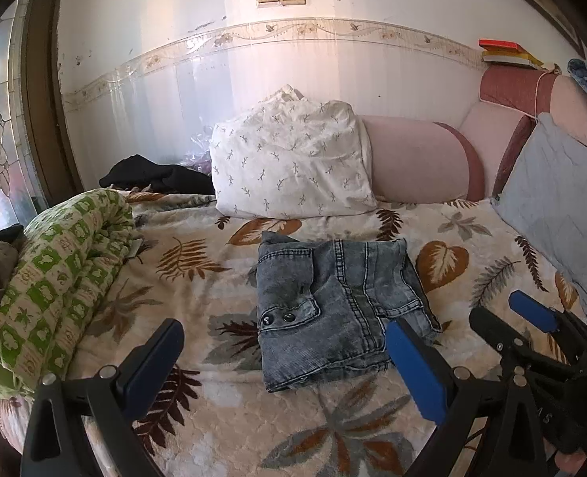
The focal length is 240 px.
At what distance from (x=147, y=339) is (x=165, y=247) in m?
0.249

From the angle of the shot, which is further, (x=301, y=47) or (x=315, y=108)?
(x=301, y=47)

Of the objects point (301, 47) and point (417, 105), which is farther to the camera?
point (417, 105)

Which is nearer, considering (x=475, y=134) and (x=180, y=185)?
(x=180, y=185)

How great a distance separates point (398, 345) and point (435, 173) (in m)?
0.662

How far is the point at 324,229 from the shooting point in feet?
1.668

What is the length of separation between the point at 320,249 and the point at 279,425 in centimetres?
23.0

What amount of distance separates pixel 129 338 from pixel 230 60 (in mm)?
879

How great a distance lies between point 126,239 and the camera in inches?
17.31

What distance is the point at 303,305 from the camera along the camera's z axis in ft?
0.905

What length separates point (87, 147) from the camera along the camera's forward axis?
2.614 ft

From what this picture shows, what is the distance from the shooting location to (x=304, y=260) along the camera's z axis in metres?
0.326

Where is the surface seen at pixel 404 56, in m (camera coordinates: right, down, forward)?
(0.419, -0.675, 0.646)

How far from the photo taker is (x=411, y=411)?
0.190 meters

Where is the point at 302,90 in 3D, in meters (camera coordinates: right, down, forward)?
(0.035, -0.522, 0.747)

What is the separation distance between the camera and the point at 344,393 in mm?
222

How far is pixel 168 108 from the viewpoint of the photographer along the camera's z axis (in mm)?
759

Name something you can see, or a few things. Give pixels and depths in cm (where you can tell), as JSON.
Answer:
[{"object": "white patterned pillow", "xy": [291, 163], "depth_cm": 51.0}, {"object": "pale blue cushion", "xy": [557, 203]}, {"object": "leaf-print bedspread", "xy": [248, 433], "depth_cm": 18.2}, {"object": "rolled green-checked quilt", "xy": [61, 278]}]
